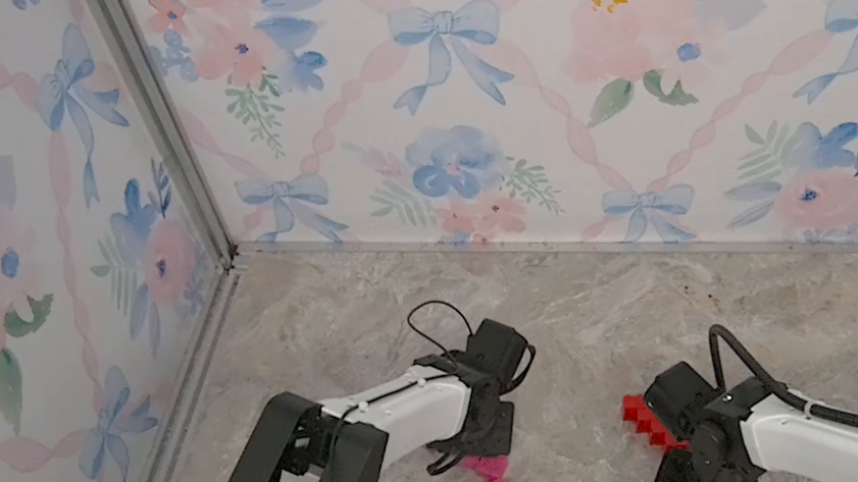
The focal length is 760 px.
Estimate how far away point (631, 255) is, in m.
1.23
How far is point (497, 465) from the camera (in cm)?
97.9
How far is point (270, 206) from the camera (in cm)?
120.3
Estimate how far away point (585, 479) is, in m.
0.98
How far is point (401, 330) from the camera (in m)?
1.13
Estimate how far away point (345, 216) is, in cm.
122.8
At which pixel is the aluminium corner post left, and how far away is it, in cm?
(209, 212), 118.3 cm
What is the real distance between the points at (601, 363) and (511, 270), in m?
0.23
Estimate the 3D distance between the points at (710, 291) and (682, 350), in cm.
12.8
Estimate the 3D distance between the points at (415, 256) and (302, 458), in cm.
68.4
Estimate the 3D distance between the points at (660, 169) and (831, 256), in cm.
32.1
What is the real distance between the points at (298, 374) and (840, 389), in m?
0.76
